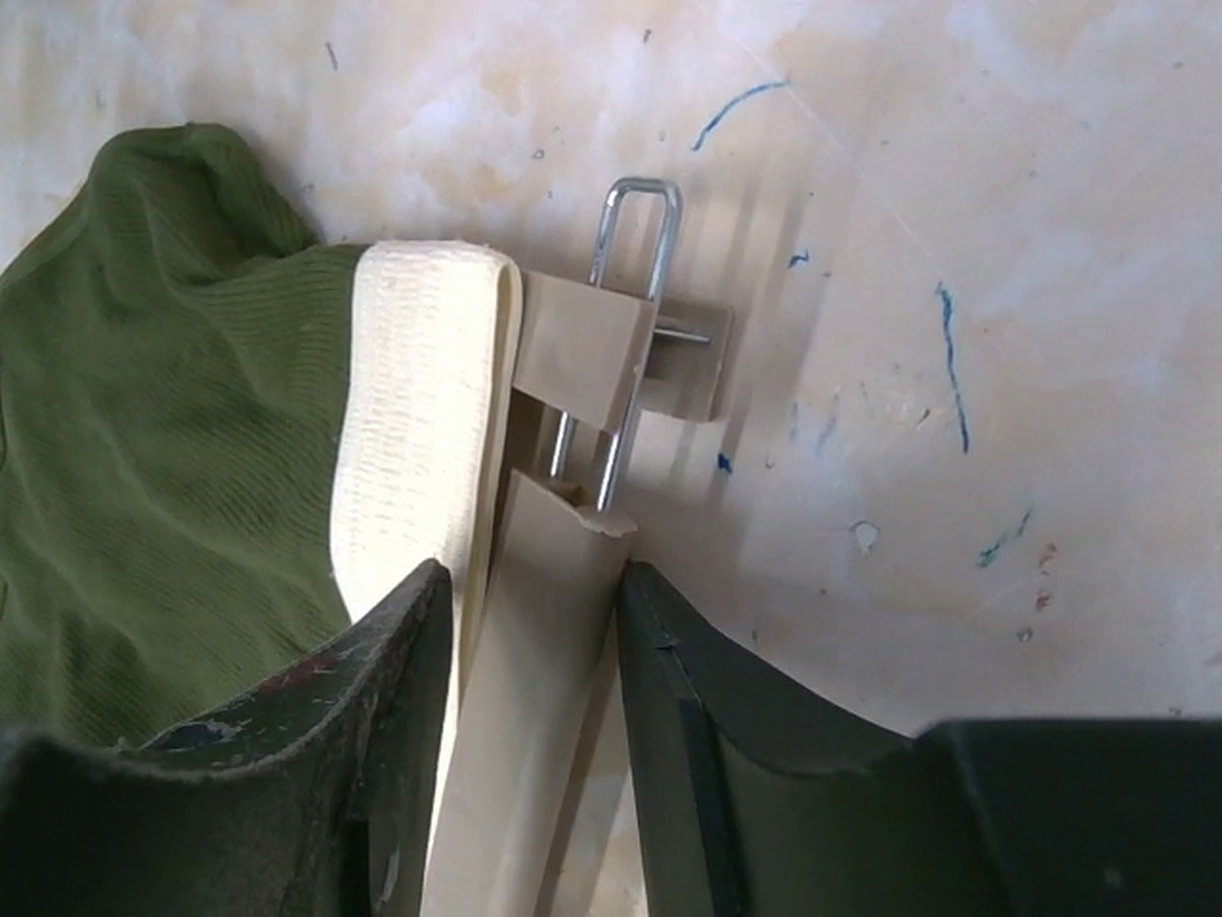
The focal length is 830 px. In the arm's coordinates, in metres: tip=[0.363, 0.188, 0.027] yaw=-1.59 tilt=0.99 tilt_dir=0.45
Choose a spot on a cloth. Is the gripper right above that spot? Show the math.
Cloth: at (153, 405)
Spot straight below the gripper: (539, 577)
Error right in the picture ~ -0.136 m
Error up in the picture ~ 0.033 m
Picture right, in the arm's axes = (cos(yaw), sin(yaw)) = (cos(-1.59), sin(-1.59)) = (-0.019, -1.000)
Picture up, in the arm's axes = (-sin(yaw), cos(yaw)) = (1.000, -0.019)
Move = error right * picture right + error up * picture up = -0.136 * (-0.019, -1.000) + 0.033 * (1.000, -0.019) = (0.036, 0.135) m
New position = tip + move = (0.363, 0.188) + (0.036, 0.135) = (0.399, 0.323) m
Length of the move = sqrt(0.036**2 + 0.135**2) = 0.140 m
Lined up (within 0.02 m)? 0.140 >= 0.02, so no
